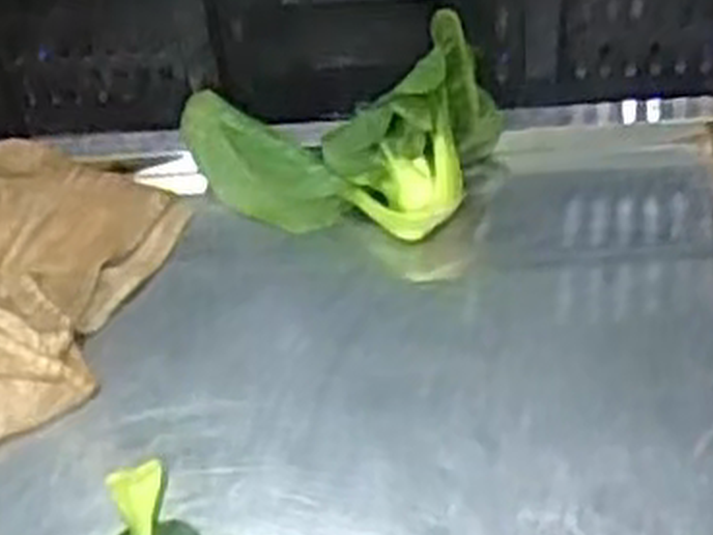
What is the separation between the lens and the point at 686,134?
75.6cm

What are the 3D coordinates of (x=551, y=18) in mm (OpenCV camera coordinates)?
(119, -152, 750)

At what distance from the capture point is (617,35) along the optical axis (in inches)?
31.00

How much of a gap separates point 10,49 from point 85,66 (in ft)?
0.153

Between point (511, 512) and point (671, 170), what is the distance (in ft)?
0.829

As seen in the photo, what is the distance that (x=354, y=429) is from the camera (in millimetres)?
650

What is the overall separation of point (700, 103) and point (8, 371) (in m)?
0.431

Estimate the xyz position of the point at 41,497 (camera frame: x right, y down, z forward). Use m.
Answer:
(-0.160, 0.115, 0.647)

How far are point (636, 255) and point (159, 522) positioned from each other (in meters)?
0.297

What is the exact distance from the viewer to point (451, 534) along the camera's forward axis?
2.029 ft

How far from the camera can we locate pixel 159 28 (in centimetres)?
73.9

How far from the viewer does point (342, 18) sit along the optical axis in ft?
2.408

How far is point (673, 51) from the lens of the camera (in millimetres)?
773

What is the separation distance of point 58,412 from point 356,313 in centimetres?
16.7

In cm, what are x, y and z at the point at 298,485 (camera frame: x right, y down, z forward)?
(-2.9, 10.8, 64.0)

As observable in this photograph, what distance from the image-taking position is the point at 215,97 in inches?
28.49

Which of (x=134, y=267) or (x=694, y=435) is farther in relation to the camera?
(x=134, y=267)

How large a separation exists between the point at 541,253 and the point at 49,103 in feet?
1.065

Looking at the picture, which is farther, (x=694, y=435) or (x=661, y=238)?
(x=661, y=238)

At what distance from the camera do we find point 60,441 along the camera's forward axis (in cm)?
66.3
